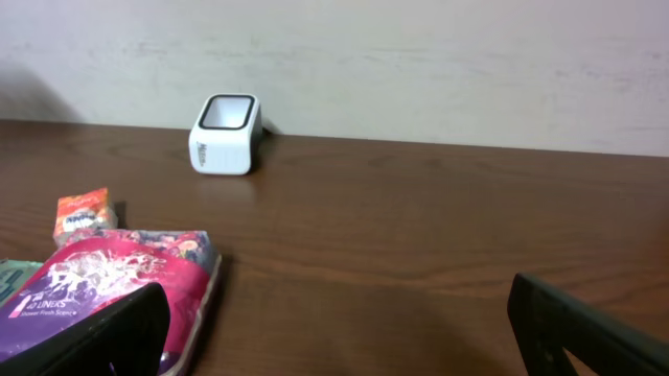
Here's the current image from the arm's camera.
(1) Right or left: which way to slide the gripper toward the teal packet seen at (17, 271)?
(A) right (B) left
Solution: B
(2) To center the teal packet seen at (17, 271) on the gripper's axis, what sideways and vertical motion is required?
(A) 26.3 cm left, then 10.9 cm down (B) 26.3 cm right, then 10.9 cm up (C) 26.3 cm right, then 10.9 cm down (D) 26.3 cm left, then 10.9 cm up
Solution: A
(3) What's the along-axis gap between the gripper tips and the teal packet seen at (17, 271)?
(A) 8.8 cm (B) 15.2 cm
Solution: B
